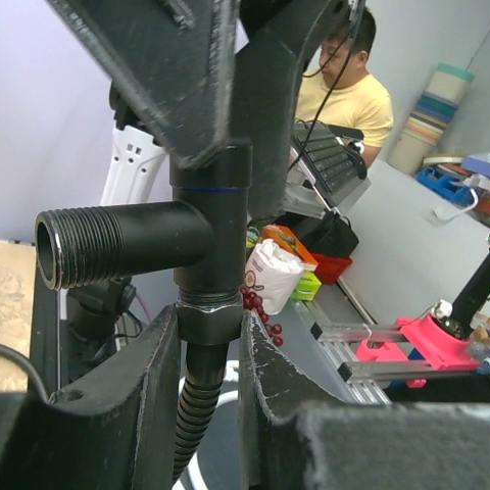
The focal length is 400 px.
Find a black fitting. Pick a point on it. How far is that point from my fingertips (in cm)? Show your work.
Where the fingertips would meet: at (210, 314), depth ≈ 14.8 cm
Black fitting: at (88, 245), depth ≈ 9.8 cm
Ahead = object depth - fingertip depth = 9.8 - 14.8 = -5.0 cm
Right of the fingertips ≈ -2.7 cm
Down from the fingertips ≈ -2.5 cm
Distance = √(ahead² + right² + down²) = √((-5.0)² + (-2.7)² + (-2.5)²) = 6.2 cm
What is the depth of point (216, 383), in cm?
13.7
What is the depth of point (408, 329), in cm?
95.3
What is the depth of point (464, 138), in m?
2.483
